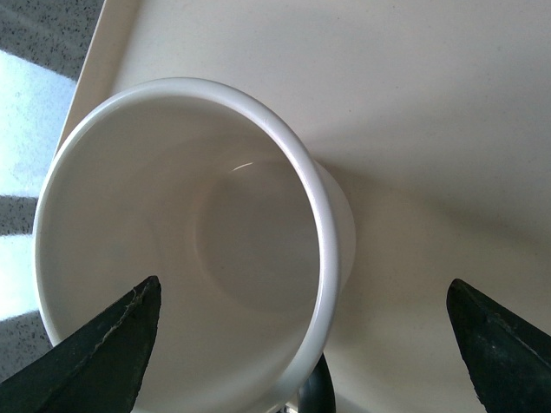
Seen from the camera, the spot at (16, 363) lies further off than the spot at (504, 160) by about 8.1 cm.
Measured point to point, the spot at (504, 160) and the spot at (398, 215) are 4.8 cm apart.
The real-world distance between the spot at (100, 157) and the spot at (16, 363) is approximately 20.3 cm.
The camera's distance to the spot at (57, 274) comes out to 10.7 cm.
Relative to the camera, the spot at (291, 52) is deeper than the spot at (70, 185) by 6.9 cm.
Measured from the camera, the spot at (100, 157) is 10.8 cm away.
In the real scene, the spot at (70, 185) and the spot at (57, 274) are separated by 2.8 cm, point to point.
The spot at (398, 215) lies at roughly 15.6 cm from the camera.
